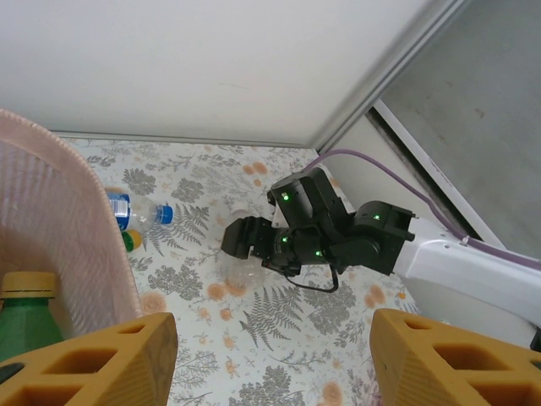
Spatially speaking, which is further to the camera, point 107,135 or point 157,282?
point 107,135

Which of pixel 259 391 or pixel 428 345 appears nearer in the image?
pixel 428 345

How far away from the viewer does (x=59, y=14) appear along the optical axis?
1.490 ft

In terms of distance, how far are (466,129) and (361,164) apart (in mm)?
304

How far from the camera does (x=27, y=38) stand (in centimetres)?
45.9

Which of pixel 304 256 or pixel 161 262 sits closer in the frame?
pixel 304 256

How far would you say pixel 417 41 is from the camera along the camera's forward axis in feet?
2.744

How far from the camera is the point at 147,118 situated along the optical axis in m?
0.680

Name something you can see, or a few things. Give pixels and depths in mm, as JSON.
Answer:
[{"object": "green bottle", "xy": [21, 328], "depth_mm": 218}]

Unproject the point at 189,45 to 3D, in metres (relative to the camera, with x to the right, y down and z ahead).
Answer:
(-0.137, -0.281, 0.588)

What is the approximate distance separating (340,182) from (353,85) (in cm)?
30.5

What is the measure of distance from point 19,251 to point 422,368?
28.9 cm

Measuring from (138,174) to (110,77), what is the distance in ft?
0.562

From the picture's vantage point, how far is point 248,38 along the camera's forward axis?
0.637 meters

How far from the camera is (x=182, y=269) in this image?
0.532 m

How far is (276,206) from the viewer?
519 millimetres

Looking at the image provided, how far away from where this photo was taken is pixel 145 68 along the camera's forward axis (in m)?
0.585

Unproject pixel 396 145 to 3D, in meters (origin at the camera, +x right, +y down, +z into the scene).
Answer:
(0.374, -0.167, 0.953)
